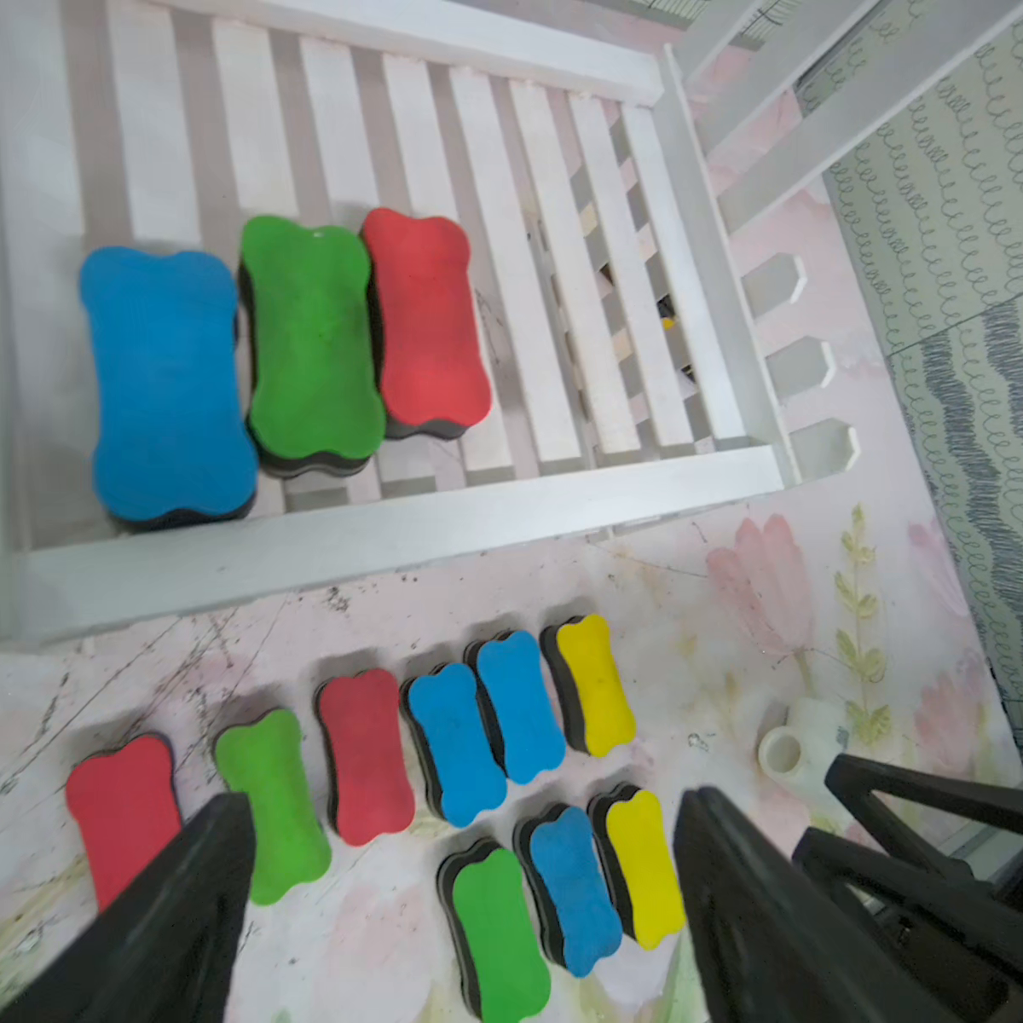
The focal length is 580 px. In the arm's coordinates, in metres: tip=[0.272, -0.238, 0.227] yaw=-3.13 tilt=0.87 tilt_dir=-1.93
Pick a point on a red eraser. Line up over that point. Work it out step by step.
Red eraser: at (120, 786)
Spot straight below the gripper: (300, 746)
Gap right in the image ≈ -0.070 m
Gap up in the image ≈ -0.012 m
Image right, in the arm's axes = (cos(yaw), sin(yaw)) = (cos(-3.13), sin(-3.13)) = (-1.000, -0.012)
Image up, in the arm's axes = (-sin(yaw), cos(yaw)) = (0.012, -1.000)
Move = gap right × image right + gap up × image up = -0.070 × (-1.000, -0.012) + (-0.012) × (0.012, -1.000) = (0.070, 0.013) m
Target = tip + move = (0.272, -0.238) + (0.070, 0.013) = (0.342, -0.225) m
Distance to move = √(0.070² + 0.013²) = 0.071 m
Lined up before moving (within 0.02 m)? 0.071 ≥ 0.02, so no
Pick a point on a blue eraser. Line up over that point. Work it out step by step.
Blue eraser: at (177, 463)
Spot straight below the gripper: (300, 746)
Gap right in the image ≈ -0.055 m
Gap up in the image ≈ 0.072 m
Image right, in the arm's axes = (cos(yaw), sin(yaw)) = (cos(-3.13), sin(-3.13)) = (-1.000, -0.012)
Image up, in the arm's axes = (-sin(yaw), cos(yaw)) = (0.012, -1.000)
Move = gap right × image right + gap up × image up = -0.055 × (-1.000, -0.012) + 0.072 × (0.012, -1.000) = (0.056, -0.071) m
Target = tip + move = (0.272, -0.238) + (0.056, -0.071) = (0.328, -0.309) m
Distance to move = √(0.056² + (-0.071)²) = 0.090 m
Lined up before moving (within 0.02 m)? 0.090 ≥ 0.02, so no
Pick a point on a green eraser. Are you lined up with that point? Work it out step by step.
Green eraser: at (257, 751)
Spot straight below the gripper: (300, 746)
Gap right in the image ≈ -0.019 m
Gap up in the image ≈ -0.002 m
Image right, in the arm's axes = (cos(yaw), sin(yaw)) = (cos(-3.13), sin(-3.13)) = (-1.000, -0.012)
Image up, in the arm's axes = (-sin(yaw), cos(yaw)) = (0.012, -1.000)
Move = gap right × image right + gap up × image up = -0.019 × (-1.000, -0.012) + (-0.002) × (0.012, -1.000) = (0.019, 0.002) m
Target = tip + move = (0.272, -0.238) + (0.019, 0.002) = (0.291, -0.236) m
Distance to move = √(0.019² + 0.002²) = 0.019 m
Lined up (within 0.02 m)? 0.019 < 0.02, so yes
